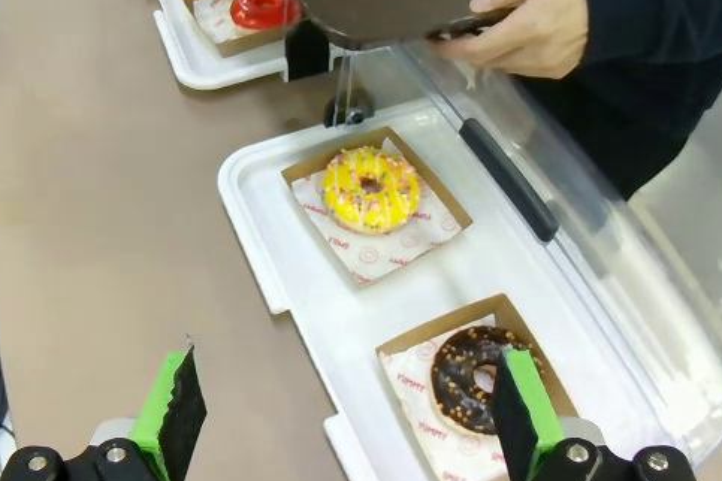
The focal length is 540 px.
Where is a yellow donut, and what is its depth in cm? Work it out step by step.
Position in the image: (369, 185)
Edge pixels: (323, 176), (417, 205)
Apparent size = sqrt((417 - 323)^2 + (205 - 176)^2) = 98 px
Physical size ≈ 9.4 cm
Distance = focal length * physical size / apparent size = 540 * 9.4 / 98 = 51.8 cm
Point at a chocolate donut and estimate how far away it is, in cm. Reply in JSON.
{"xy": [473, 350], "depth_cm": 42.1}
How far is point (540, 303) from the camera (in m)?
0.477
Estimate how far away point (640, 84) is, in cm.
53.1
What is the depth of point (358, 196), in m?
0.503
